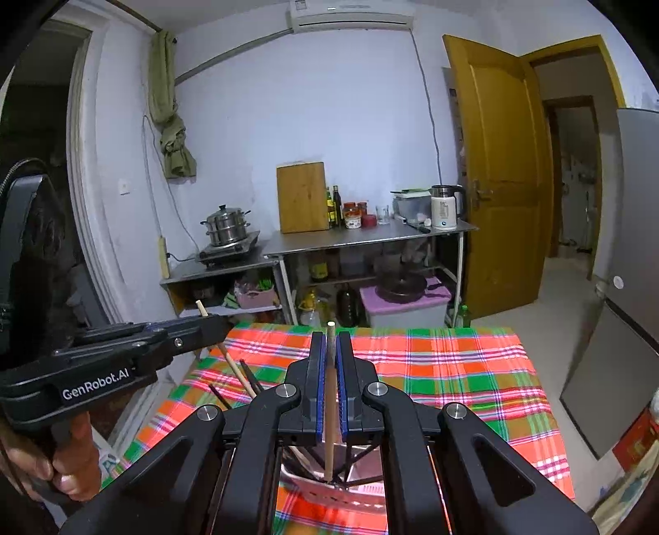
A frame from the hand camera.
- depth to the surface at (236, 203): 63 inches
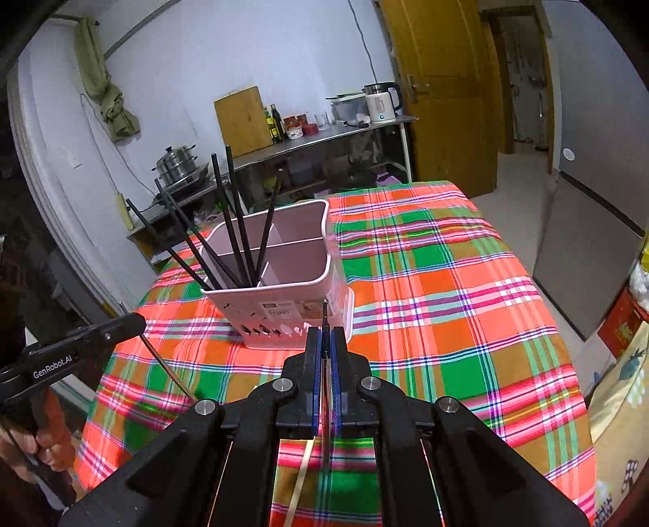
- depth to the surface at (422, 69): 41 inches
